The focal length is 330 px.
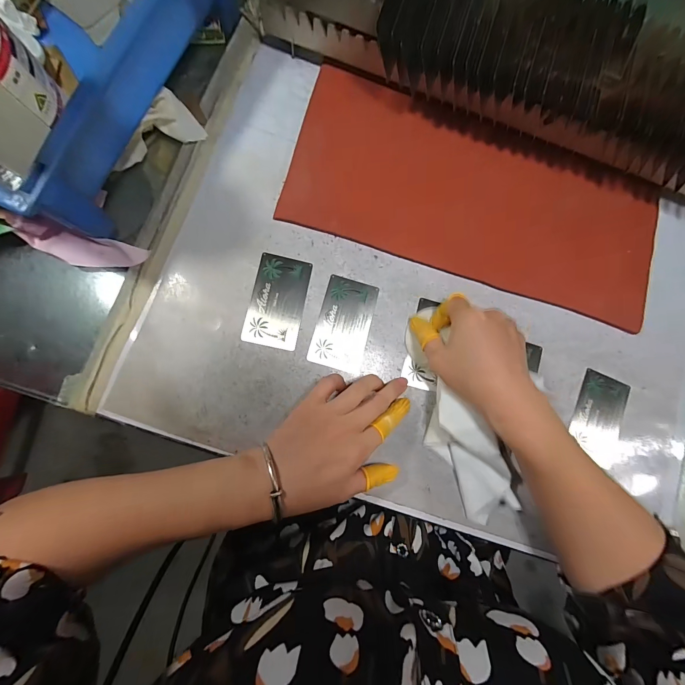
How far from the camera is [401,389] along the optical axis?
11.62 inches

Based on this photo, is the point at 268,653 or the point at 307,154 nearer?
the point at 268,653

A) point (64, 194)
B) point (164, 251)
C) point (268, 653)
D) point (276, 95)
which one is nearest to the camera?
point (268, 653)

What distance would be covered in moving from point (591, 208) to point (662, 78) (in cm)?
13.4

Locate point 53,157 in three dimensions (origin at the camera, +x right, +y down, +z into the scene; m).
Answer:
(-0.198, -0.127, 0.224)

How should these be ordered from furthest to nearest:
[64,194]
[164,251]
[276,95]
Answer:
[276,95] > [164,251] > [64,194]

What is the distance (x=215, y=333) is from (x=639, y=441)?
0.423 metres

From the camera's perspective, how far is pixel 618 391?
0.330 meters

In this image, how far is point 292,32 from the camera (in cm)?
31.6

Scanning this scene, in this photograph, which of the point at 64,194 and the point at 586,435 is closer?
the point at 64,194

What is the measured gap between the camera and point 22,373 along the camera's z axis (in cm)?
29.1

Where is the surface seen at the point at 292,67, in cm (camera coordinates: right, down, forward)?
(-5.2, -28.9, 34.3)

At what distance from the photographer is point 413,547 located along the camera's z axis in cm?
30.9

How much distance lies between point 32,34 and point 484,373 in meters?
0.475

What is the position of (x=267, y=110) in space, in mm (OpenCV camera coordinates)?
(-77, -238, 335)

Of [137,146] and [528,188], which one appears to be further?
[528,188]

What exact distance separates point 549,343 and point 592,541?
0.572ft

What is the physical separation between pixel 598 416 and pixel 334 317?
280mm

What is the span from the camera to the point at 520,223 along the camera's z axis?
34.9 centimetres

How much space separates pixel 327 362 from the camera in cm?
30.6

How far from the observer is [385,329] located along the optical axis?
1.037 ft

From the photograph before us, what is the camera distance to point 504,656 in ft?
0.527

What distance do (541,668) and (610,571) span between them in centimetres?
11.8
